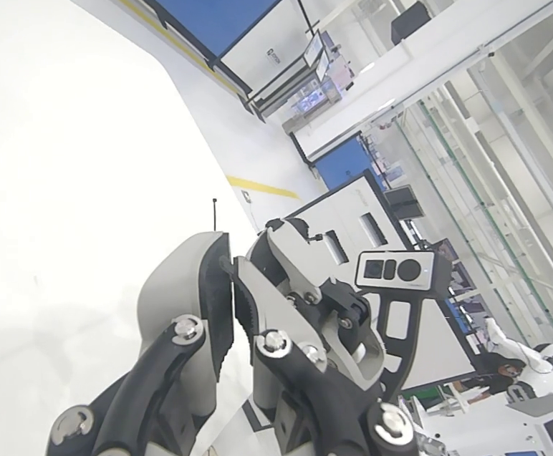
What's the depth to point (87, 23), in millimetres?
411 millimetres.
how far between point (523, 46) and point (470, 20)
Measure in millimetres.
1272 millimetres.
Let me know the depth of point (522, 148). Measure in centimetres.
388 centimetres.
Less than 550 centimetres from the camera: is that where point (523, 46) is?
Yes.
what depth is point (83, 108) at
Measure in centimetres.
33 centimetres.
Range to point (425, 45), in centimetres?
292 centimetres.
